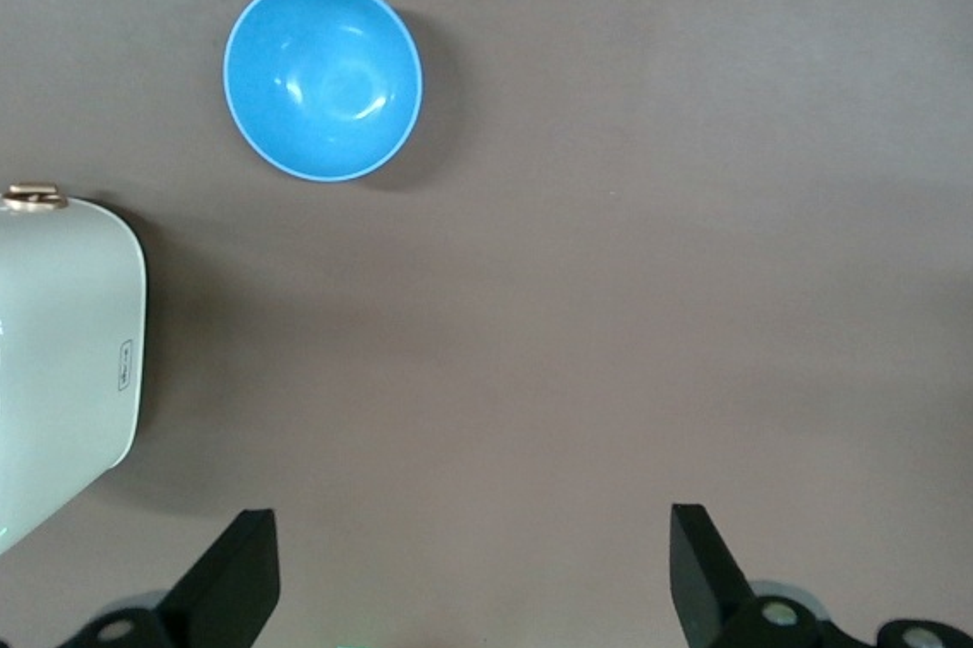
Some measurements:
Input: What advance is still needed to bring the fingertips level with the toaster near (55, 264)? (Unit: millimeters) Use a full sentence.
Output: The along-axis distance from the fingertips to the toaster near (55, 264) works out to 272 millimeters.
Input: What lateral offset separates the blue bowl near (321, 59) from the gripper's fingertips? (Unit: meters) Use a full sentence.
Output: To line the gripper up with the blue bowl near (321, 59), it needs to move 0.136 meters left.
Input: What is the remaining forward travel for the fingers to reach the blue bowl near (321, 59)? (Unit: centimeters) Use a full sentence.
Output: The axial distance from the jaws to the blue bowl near (321, 59) is 34.0 centimeters.
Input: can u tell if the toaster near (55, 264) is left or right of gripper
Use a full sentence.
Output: The toaster near (55, 264) is positioned to the gripper's left.
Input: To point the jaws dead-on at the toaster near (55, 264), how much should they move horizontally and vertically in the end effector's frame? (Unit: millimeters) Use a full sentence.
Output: In the gripper's own frame, pointing the fingers straight at the toaster near (55, 264) calls for a shift of 295 millimeters left and 41 millimeters up.
